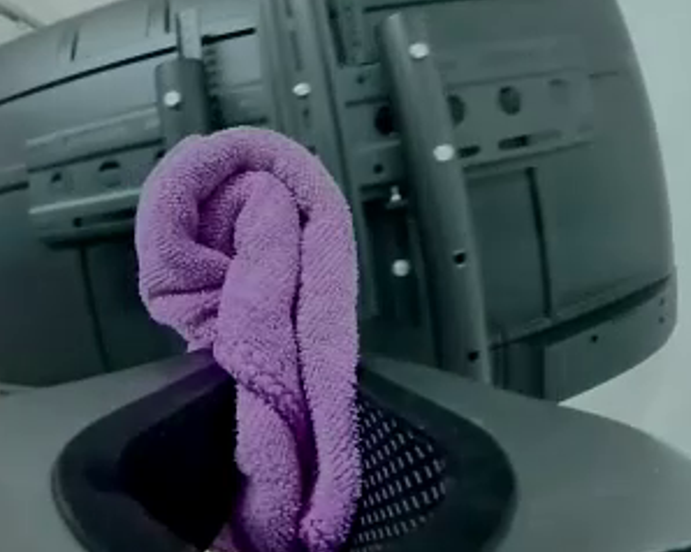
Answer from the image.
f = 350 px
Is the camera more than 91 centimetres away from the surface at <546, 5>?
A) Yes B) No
B
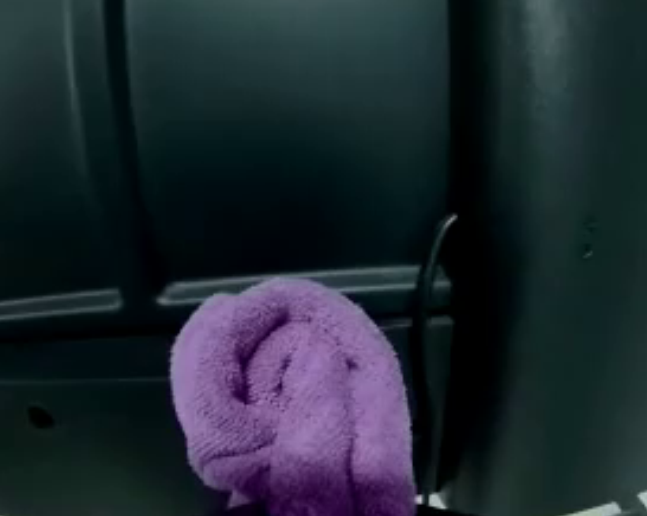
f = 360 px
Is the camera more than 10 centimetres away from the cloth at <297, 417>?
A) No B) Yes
A
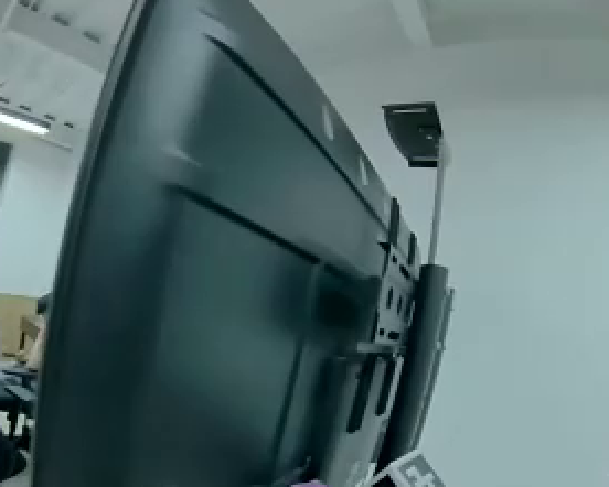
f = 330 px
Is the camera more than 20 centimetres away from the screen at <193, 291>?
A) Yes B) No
A
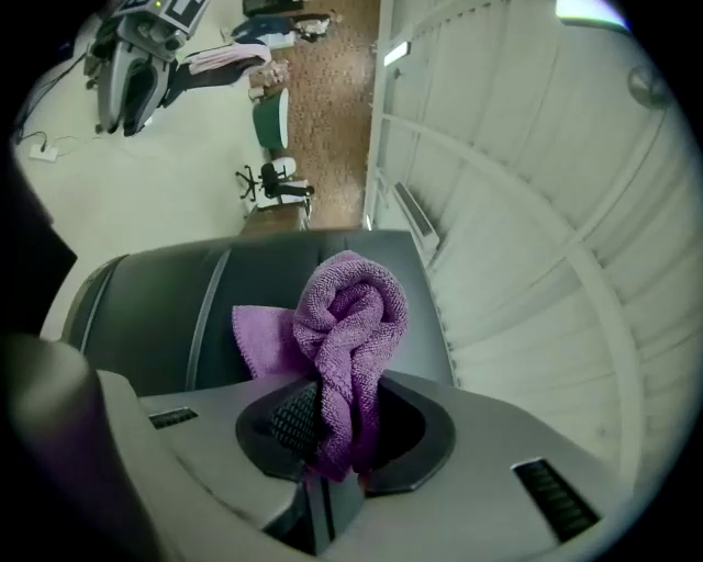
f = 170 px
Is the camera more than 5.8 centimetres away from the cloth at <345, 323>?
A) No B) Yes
B
